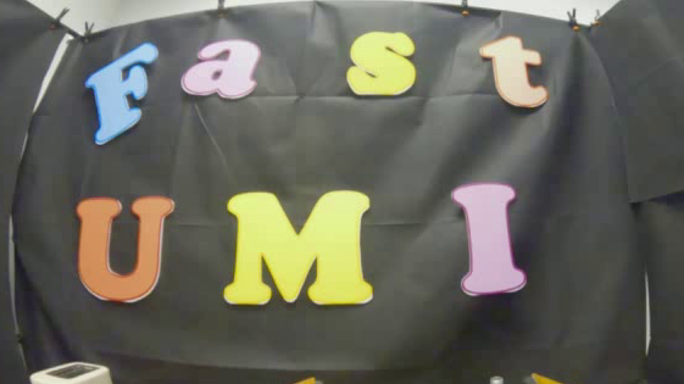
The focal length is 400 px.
Q: Which is nearer to us in this shot, pixel <385, 46> or pixel <605, 261>?
A. pixel <385, 46>
B. pixel <605, 261>
A: B. pixel <605, 261>
Q: Not the pixel distance, the real one: how far is pixel <328, 249> from pixel <418, 113>?
A. 0.721 metres
B. 0.473 metres
A: B. 0.473 metres
Q: Is the camera more than 0.4 metres away from pixel <417, 222>?
A. No
B. Yes
A: B. Yes
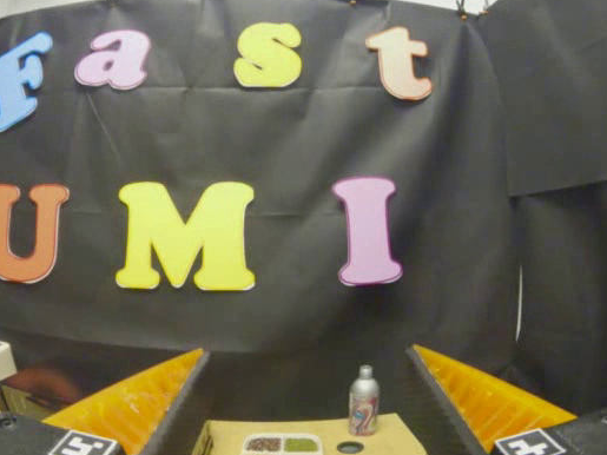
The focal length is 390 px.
Q: Not the pixel distance, the real one: how far is pixel <348, 285> from pixel <7, 79>?
A. 4.411 metres
B. 1.276 metres
C. 2.373 metres
D. 0.686 metres
A: B. 1.276 metres
Q: Is the camera more than 1.9 metres away from pixel <131, 120>?
A. No
B. Yes
A: A. No
